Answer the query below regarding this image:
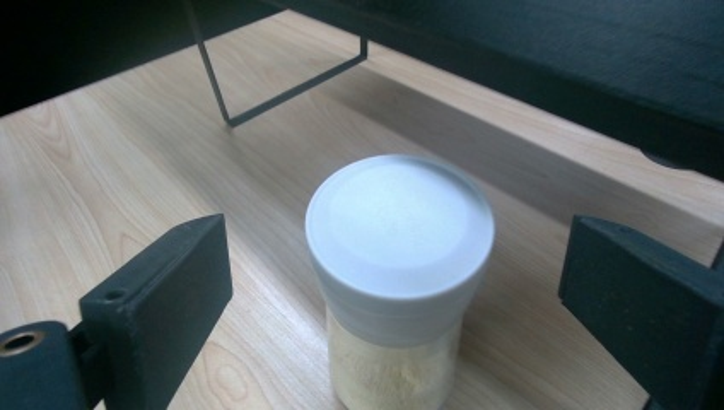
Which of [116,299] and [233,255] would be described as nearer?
[116,299]

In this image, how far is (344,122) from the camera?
0.416 meters

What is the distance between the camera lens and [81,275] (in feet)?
0.922

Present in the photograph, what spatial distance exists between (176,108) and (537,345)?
0.444 metres

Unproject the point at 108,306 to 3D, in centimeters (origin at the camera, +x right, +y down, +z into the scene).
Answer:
(-4.1, 1.7, 6.0)

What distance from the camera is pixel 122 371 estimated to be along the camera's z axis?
0.210 feet

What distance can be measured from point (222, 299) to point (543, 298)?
9.40 inches

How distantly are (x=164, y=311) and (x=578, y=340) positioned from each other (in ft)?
0.840

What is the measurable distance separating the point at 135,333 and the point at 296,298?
0.683 feet

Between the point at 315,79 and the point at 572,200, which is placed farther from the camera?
the point at 315,79

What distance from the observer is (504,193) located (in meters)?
0.333

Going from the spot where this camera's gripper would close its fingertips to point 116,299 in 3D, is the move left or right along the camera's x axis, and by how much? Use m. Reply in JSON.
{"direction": "left", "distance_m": 0.050}

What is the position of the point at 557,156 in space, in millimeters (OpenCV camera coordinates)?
(193, -48, 365)

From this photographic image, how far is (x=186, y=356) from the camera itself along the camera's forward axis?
0.077m

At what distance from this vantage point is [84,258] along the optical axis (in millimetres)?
293

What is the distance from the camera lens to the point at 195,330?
7.9cm

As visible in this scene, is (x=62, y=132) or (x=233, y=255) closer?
(x=233, y=255)

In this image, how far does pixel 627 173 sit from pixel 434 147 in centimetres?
18.0

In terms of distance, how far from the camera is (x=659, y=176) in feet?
1.118

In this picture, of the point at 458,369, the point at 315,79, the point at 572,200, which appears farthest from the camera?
the point at 315,79

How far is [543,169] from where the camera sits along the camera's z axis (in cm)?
35.1

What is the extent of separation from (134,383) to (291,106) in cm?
40.7

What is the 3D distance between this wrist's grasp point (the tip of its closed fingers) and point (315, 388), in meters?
0.157

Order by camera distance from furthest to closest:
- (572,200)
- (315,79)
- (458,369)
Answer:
(315,79), (572,200), (458,369)

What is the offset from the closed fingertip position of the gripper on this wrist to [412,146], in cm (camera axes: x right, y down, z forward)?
(4.4, -6.7, 27.2)

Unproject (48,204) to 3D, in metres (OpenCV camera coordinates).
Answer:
(-0.285, -0.001, 0.335)

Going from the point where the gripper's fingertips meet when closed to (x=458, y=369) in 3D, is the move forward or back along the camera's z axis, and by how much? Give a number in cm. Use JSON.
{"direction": "forward", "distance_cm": 11.7}
